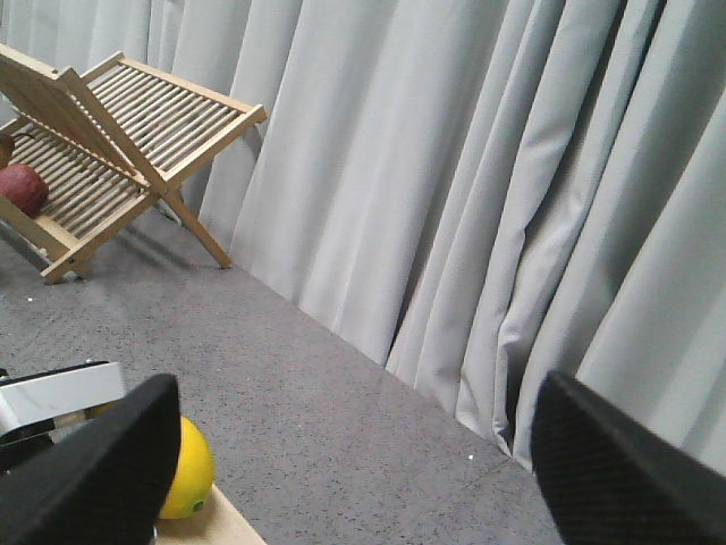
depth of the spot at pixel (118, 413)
0.093 m
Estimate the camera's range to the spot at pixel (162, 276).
0.845 m
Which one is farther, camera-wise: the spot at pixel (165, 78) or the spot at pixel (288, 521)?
the spot at pixel (165, 78)
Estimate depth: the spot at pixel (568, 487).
0.102 m
